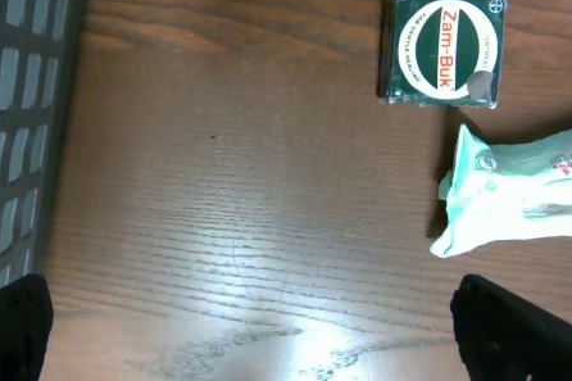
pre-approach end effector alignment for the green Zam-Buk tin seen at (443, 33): right: 11 cm, then up: 3 cm
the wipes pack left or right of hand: right
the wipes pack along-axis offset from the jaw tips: 12 cm
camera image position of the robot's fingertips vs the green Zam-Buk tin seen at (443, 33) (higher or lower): lower
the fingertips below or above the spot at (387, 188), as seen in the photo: below
